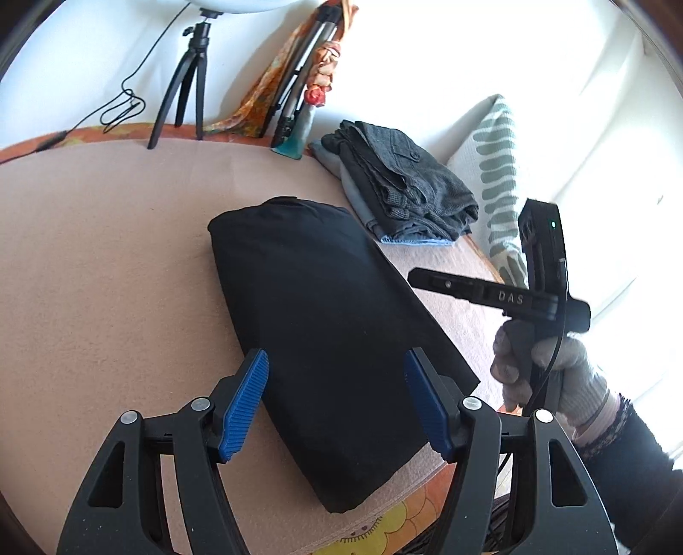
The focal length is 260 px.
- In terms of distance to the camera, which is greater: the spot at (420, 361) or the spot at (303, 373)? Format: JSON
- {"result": "spot at (303, 373)"}
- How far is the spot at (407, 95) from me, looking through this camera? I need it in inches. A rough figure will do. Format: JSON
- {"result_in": 19}
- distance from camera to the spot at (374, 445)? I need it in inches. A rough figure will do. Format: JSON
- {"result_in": 5}
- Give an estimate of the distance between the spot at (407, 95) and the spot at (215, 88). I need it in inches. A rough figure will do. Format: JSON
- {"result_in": 17}
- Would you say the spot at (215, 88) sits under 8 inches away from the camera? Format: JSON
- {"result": false}
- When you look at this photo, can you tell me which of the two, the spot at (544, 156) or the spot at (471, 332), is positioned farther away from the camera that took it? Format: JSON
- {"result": "spot at (544, 156)"}
